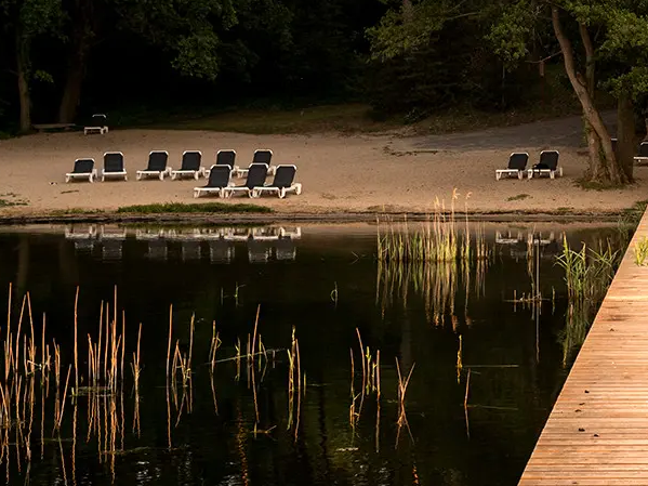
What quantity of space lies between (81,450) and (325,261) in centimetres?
828

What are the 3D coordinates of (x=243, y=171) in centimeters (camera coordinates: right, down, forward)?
(-152, -136, 2616)

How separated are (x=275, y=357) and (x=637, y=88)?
12112mm

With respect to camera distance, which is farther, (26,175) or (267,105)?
(267,105)

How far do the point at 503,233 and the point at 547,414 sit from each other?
10153mm

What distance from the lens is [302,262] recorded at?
16.3 meters

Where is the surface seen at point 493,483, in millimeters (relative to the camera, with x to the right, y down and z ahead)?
(912, 1281, 7428)

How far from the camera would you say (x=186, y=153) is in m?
26.5

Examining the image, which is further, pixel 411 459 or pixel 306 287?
pixel 306 287

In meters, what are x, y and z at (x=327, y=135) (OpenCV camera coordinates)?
(0.08, -2.64, 33.71)

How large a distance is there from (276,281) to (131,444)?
21.2 feet

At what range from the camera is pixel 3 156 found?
29962 millimetres

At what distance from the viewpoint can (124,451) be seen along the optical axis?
26.9 ft

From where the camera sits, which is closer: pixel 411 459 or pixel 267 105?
pixel 411 459

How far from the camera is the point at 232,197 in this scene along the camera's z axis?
23.0 meters

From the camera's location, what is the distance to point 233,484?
7.56 metres

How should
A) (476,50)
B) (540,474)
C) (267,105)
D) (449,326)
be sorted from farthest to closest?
(267,105), (476,50), (449,326), (540,474)

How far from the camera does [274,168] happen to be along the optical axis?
24.8 meters

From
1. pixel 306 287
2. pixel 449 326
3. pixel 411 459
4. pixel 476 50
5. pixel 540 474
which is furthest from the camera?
pixel 476 50

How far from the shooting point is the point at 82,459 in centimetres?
808

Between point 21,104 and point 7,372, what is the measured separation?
87.8 ft

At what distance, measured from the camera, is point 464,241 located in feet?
55.8

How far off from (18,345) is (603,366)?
4592 mm
